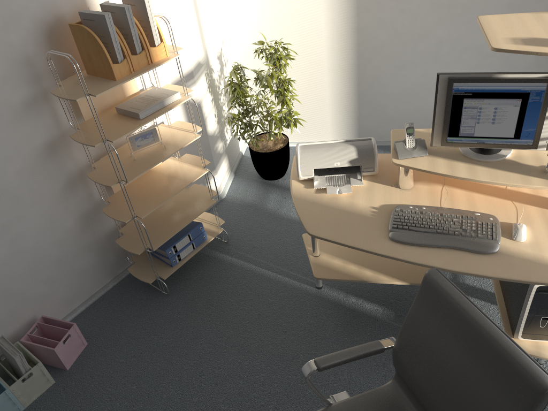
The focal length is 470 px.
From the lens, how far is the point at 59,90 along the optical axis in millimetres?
2334

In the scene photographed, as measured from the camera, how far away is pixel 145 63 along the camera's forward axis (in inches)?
96.6

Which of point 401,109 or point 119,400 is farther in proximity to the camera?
point 401,109

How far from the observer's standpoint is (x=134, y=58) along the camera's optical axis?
2.39 metres

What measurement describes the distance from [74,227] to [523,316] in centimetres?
247

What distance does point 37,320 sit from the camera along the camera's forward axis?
2751 millimetres

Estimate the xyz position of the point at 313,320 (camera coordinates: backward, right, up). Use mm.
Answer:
(-2755, 231, -666)

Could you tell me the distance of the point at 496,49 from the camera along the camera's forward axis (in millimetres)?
1866

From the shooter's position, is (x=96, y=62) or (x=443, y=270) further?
(x=96, y=62)

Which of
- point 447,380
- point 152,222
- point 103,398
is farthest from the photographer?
point 152,222

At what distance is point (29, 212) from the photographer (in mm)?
2579

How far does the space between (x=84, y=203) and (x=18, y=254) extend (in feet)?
1.50

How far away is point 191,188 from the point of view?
10.8 feet

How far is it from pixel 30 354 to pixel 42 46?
1.62 meters

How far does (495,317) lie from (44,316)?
2572 millimetres

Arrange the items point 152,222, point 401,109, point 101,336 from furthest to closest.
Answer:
point 401,109
point 152,222
point 101,336

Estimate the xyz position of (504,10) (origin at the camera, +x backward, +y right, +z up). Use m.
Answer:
(-3.35, 1.63, 1.38)

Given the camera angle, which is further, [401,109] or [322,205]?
[401,109]

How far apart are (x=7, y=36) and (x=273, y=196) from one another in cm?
210

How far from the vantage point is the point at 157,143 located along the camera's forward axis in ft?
9.29

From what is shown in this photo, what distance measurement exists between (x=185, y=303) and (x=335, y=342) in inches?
38.3

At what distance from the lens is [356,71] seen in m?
3.82

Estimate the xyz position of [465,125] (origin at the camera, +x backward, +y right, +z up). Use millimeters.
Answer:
(-2225, 897, 375)
